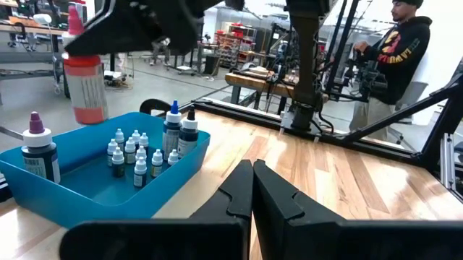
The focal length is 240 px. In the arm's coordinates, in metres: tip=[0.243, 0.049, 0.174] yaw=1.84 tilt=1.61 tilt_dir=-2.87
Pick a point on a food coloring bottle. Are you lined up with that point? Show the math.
Food coloring bottle: at (39, 148)
Where the gripper would land if lowered straight down: below the image
Offset right in the image ≈ -0.242 m
Offset up in the image ≈ 0.173 m
Image right, in the arm's axes = (cos(yaw), sin(yaw)) = (cos(1.84), sin(1.84)) = (-0.266, 0.964)
Image up, in the arm's axes = (-sin(yaw), cos(yaw)) = (-0.964, -0.266)
Move = offset right · image right + offset up · image up = -0.242 · (-0.266, 0.964) + 0.173 · (-0.964, -0.266) = (-0.102, -0.279) m
Target = tip + move = (0.243, 0.049) + (-0.102, -0.279) = (0.141, -0.230) m
Distance to move = √((-0.102)² + (-0.279)²) = 0.297 m
Lined up (within 0.02 m)? 0.297 ≥ 0.02, so no
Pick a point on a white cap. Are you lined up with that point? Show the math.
White cap: at (156, 161)
Where the gripper would land if lowered straight down: below the image
Offset right in the image ≈ -0.120 m
Offset up in the image ≈ 0.270 m
Image right, in the arm's axes = (cos(yaw), sin(yaw)) = (cos(1.84), sin(1.84)) = (-0.266, 0.964)
Image up, in the arm's axes = (-sin(yaw), cos(yaw)) = (-0.964, -0.266)
Move = offset right · image right + offset up · image up = -0.120 · (-0.266, 0.964) + 0.270 · (-0.964, -0.266) = (-0.228, -0.188) m
Target = tip + move = (0.243, 0.049) + (-0.228, -0.188) = (0.015, -0.139) m
Distance to move = √((-0.228)² + (-0.188)²) = 0.296 m
Lined up (within 0.02 m)? 0.296 ≥ 0.02, so no
